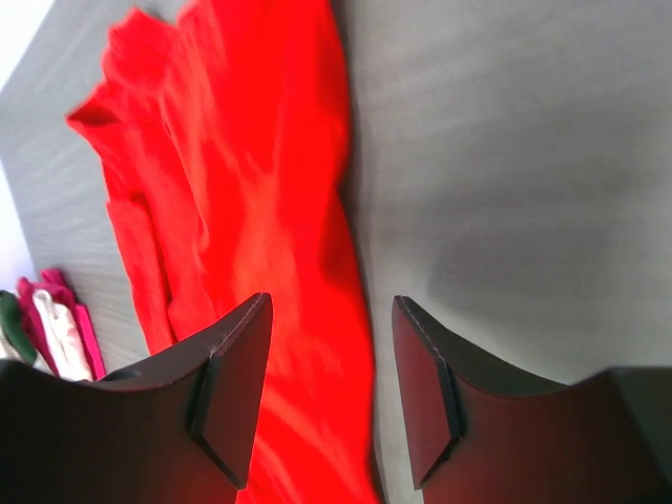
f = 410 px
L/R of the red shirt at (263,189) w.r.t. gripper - left
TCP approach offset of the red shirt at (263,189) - 5.0 centimetres
